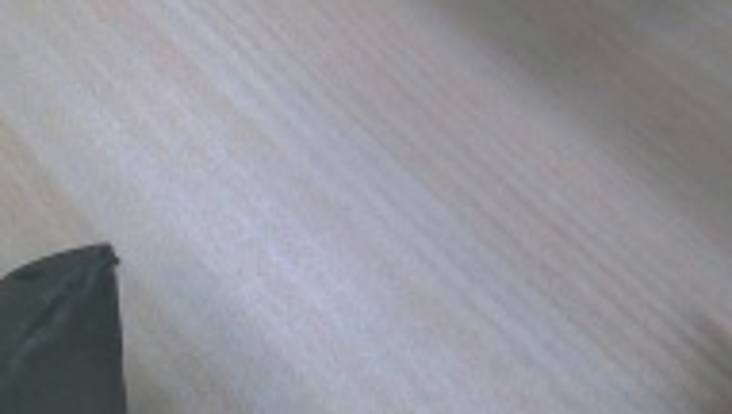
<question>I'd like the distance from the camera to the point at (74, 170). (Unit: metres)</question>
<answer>0.122 m</answer>
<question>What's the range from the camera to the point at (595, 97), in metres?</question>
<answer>0.128 m</answer>
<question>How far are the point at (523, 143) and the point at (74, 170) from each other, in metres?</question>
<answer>0.066 m</answer>
